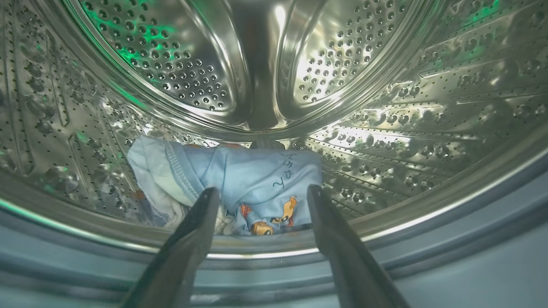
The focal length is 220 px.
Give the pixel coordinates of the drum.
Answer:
[183, 62]

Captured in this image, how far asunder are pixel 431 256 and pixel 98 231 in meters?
0.202

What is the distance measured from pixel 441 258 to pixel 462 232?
0.065 ft

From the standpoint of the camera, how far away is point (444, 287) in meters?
0.124

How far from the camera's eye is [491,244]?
0.393ft

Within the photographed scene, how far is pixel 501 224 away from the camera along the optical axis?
0.392 ft

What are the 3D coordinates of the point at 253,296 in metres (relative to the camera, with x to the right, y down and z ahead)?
(-0.014, 0.094, 0.147)

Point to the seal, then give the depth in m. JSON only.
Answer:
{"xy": [478, 230], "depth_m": 0.126}

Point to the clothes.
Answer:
(251, 173)

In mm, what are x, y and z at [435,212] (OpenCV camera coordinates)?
(108, 39, 152)

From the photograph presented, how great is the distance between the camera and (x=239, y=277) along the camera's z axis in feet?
0.512

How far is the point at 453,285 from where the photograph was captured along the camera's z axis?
0.400 feet

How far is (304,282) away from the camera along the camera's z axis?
15.7 centimetres

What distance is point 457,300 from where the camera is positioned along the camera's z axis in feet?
0.385

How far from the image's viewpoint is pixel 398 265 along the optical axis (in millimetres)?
144
